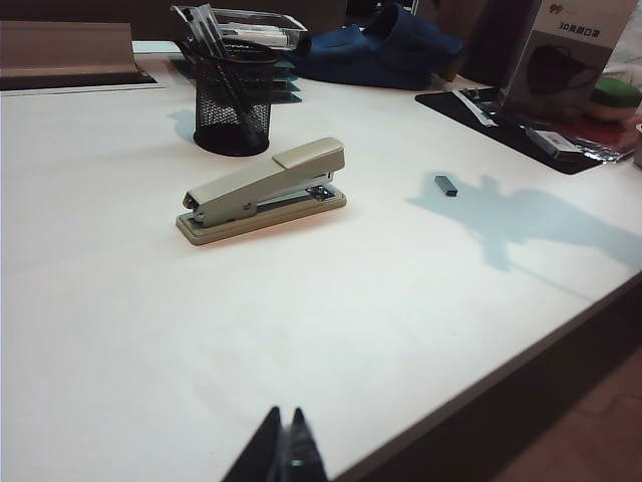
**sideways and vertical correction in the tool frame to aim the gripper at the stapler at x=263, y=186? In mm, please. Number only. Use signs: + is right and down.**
-48, 62

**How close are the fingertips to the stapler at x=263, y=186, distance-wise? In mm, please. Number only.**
295

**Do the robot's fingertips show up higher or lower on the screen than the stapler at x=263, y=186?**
lower

